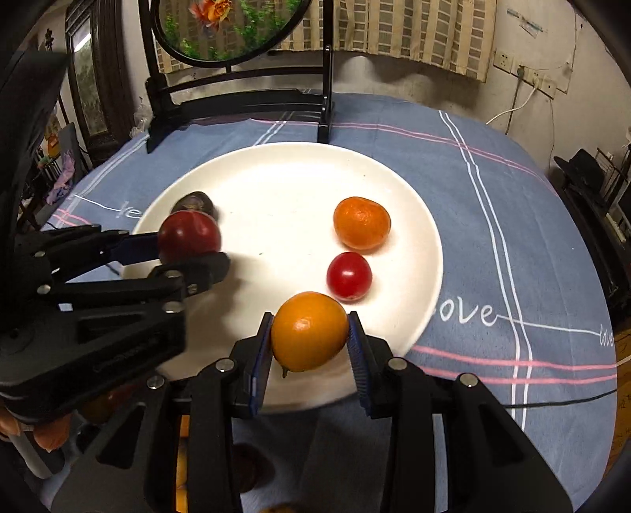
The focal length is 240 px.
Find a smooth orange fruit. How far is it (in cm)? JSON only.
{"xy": [310, 331], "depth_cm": 9.6}
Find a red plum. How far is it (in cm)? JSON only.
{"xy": [189, 234], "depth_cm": 12.1}
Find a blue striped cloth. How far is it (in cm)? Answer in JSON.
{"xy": [512, 236], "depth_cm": 19.2}
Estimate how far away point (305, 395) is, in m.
0.108
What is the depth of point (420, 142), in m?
0.305
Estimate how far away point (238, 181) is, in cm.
24.3
